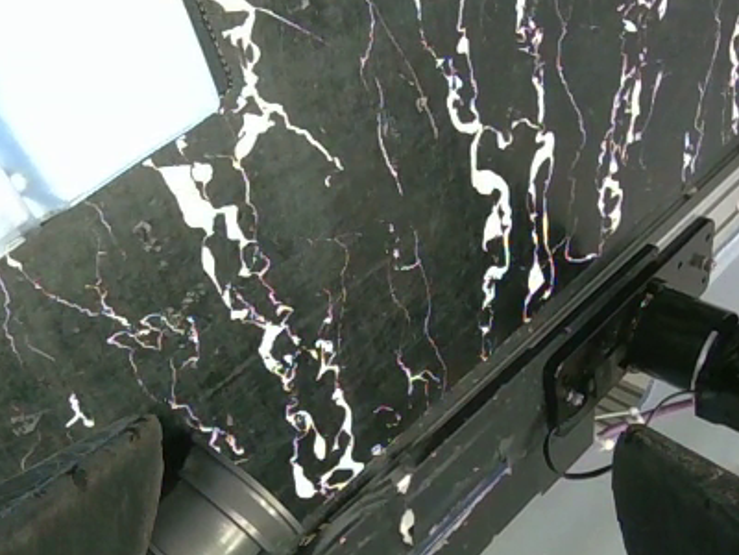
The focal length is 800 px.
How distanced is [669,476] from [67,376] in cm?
20.9

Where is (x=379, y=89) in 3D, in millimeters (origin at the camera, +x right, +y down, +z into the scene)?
(4, -74, 324)

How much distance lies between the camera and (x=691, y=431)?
0.73 metres

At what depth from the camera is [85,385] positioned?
27.3 centimetres

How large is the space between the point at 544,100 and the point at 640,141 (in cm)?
11.4

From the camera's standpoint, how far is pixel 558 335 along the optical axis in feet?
1.62

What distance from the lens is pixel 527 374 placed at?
1.591ft

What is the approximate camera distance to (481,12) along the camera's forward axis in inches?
13.77

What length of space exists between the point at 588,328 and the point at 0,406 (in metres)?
0.36

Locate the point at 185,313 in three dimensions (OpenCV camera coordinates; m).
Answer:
(-0.066, 0.013, 0.292)

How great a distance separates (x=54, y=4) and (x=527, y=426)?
385mm

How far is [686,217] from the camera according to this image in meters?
0.57

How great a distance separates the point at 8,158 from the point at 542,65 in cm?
25.9

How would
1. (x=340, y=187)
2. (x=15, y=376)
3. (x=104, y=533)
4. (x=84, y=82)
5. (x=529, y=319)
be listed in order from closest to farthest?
(x=104, y=533), (x=84, y=82), (x=15, y=376), (x=340, y=187), (x=529, y=319)

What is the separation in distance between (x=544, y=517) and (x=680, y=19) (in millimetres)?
349

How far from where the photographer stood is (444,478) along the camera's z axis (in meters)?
0.46

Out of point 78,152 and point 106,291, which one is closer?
point 78,152

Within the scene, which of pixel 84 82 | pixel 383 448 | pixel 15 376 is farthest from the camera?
pixel 383 448

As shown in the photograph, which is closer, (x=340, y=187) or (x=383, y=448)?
(x=340, y=187)

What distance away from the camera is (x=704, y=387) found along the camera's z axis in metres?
0.49

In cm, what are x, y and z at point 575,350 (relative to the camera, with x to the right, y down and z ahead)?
(13.2, 4.7, 50.7)

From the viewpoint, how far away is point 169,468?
30.1cm

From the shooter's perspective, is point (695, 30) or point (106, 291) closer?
point (106, 291)
